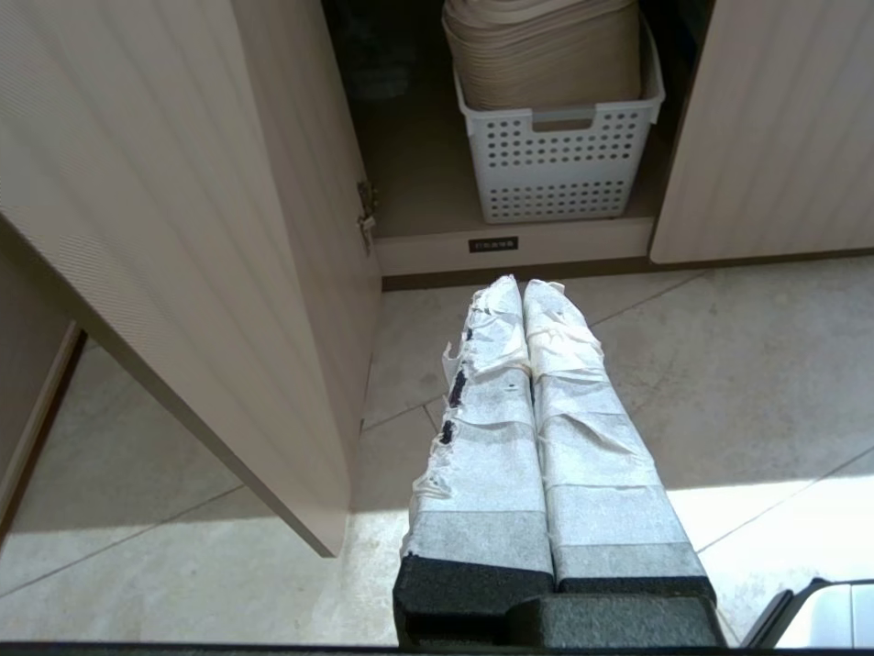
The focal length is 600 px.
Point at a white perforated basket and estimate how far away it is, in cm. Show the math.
Location: (554, 172)
Edges: (472, 157), (657, 117)
Size in pixels = sqrt((657 - 472)^2 + (157 - 117)^2) = 189 px
Real size: about 24.3 cm
Depth = focal length * real size / size in pixels = 600 * 24.3 / 189 = 77.1 cm
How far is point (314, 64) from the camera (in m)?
0.617
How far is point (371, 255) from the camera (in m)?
0.838
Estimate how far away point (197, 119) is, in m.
0.389
